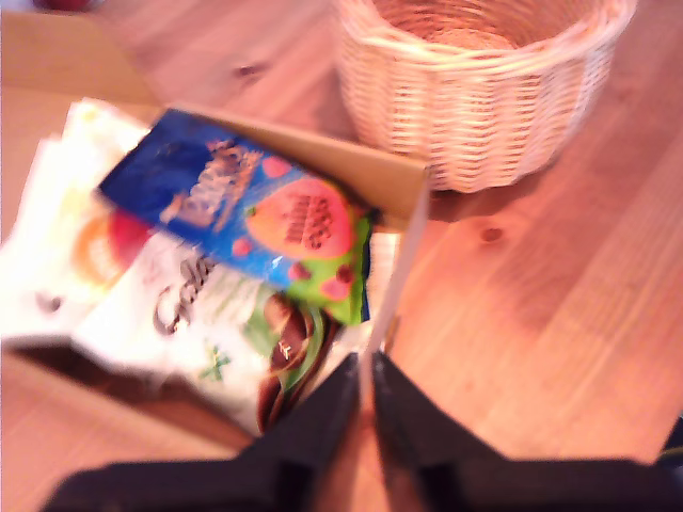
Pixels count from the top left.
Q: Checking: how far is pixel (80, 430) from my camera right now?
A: approximately 31.1 cm
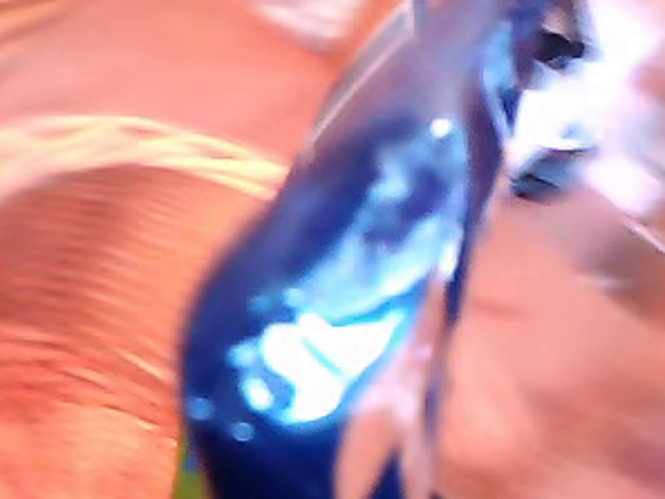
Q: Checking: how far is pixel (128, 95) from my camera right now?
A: approximately 42.2 cm
